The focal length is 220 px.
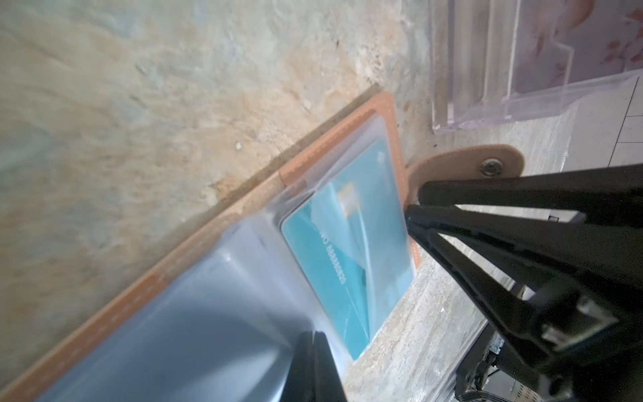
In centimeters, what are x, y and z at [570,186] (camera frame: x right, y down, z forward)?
(10.6, -1.0, 9.1)

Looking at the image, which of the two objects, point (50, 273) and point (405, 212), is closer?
point (50, 273)

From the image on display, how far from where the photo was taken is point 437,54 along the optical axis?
10.7 centimetres

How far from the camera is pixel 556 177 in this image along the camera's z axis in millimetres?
97

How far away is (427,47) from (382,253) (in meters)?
0.093

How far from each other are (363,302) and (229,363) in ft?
0.219

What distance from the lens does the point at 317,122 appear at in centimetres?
7.8

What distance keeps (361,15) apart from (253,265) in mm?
89

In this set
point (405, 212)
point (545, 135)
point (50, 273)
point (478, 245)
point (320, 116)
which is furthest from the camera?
point (545, 135)

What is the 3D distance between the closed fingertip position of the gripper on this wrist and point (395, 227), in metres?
0.066

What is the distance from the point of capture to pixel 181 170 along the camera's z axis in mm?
58

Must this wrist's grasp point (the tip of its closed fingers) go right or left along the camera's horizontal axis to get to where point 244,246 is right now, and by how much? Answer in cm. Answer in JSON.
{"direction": "left", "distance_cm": 2.1}

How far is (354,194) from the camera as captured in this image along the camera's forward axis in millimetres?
95

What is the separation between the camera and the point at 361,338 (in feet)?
0.400

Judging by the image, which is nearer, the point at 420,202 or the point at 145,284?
the point at 145,284

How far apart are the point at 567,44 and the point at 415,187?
0.286ft

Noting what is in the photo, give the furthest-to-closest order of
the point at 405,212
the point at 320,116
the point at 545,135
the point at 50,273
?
the point at 545,135
the point at 405,212
the point at 320,116
the point at 50,273

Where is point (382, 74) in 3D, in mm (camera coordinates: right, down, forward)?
(29, -52, 90)

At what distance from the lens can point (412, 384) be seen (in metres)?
0.198

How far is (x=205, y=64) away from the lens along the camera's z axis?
56 millimetres

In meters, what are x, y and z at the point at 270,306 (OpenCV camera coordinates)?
(-0.015, 0.032, 0.080)

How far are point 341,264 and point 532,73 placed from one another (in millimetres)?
132

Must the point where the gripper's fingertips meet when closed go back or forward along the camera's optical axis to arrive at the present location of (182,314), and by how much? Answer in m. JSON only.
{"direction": "back", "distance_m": 0.031}

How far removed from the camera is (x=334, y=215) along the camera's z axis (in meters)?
0.091

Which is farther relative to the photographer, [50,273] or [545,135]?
[545,135]

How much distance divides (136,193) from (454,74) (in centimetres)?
14.8

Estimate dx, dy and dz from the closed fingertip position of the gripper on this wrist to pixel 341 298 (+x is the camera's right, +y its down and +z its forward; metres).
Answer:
(0.014, -0.013, 0.008)
